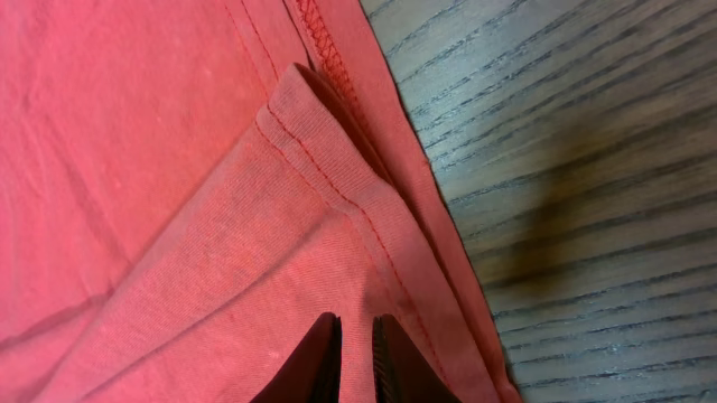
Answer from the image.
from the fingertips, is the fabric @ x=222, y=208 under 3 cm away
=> No.
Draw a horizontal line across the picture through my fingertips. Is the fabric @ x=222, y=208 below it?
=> No.
